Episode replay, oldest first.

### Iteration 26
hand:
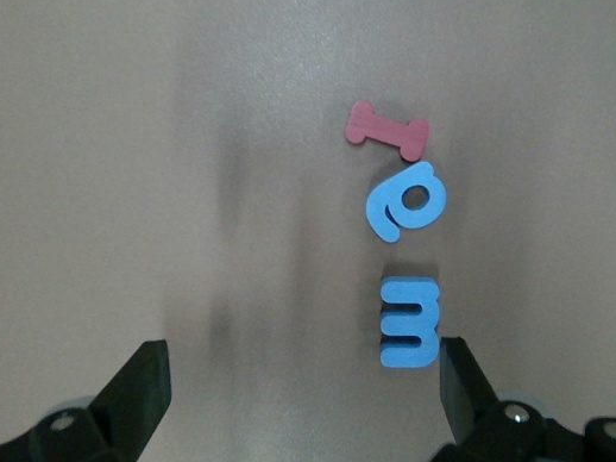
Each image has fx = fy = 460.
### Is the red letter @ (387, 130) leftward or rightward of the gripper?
My answer: right.

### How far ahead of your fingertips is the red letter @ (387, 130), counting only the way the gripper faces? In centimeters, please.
2.9 centimetres forward.


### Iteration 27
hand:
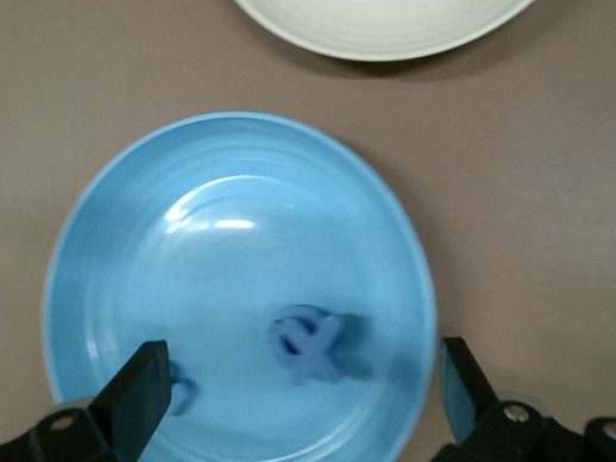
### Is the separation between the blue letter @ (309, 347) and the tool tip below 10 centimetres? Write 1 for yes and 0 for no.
1


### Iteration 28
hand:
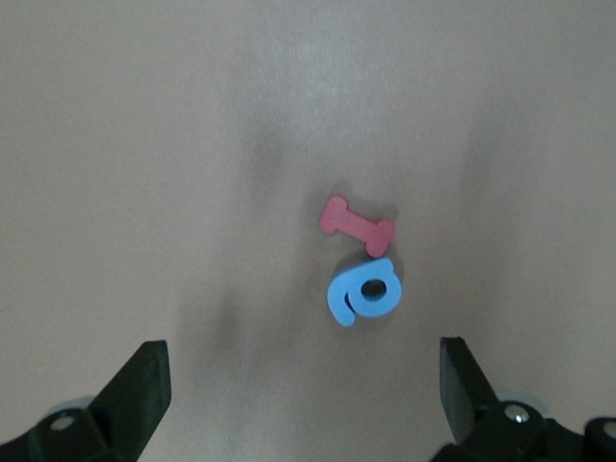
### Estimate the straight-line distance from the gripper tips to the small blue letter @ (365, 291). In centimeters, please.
Around 5.4 centimetres to the small blue letter @ (365, 291).

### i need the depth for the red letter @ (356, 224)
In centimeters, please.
20.3 centimetres from the camera.

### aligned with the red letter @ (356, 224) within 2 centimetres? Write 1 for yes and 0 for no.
0

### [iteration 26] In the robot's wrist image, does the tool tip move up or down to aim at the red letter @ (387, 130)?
I'd say up.

